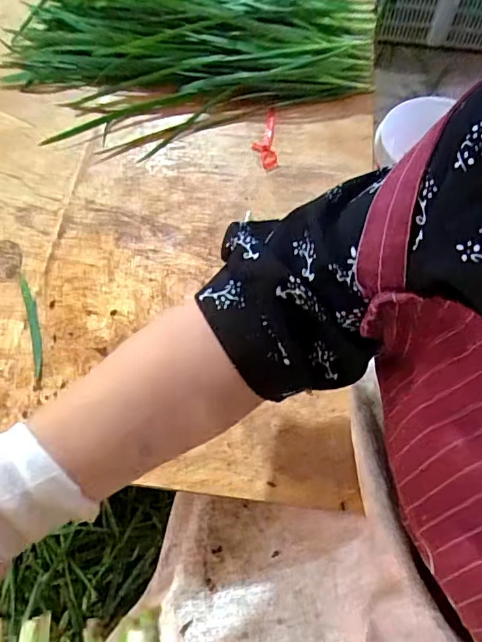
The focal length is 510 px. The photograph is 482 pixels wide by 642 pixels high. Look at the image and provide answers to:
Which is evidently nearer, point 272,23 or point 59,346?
point 59,346

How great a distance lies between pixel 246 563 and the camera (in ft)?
1.388

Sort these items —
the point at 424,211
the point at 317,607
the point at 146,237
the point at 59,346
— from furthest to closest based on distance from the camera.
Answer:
the point at 146,237 → the point at 59,346 → the point at 317,607 → the point at 424,211

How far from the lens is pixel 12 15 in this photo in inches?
26.12

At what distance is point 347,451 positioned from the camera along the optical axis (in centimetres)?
40.4

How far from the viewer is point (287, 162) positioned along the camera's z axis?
545 mm

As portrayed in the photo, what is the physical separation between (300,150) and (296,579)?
0.418 meters

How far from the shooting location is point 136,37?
0.593 metres

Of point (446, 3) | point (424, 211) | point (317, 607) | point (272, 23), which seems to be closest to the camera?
point (424, 211)

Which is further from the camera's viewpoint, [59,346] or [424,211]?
[59,346]

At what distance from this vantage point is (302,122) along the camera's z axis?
56.7 centimetres

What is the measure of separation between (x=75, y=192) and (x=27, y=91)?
6.72 inches

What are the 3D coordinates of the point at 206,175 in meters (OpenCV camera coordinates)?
(-0.037, -0.156, 0.539)

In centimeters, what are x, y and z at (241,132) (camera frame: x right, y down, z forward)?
(0.0, -21.4, 56.7)

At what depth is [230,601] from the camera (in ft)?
1.338

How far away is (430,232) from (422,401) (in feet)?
0.289

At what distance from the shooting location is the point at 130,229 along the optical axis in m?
0.507

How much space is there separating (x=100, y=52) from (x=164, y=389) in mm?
497

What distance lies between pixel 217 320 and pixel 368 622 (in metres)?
0.220

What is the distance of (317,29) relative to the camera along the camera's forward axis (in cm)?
56.8

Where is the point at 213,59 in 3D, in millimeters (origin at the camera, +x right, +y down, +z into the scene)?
(-32, -303, 576)

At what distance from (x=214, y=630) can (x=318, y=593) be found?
8.4 cm

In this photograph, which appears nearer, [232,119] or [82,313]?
[82,313]
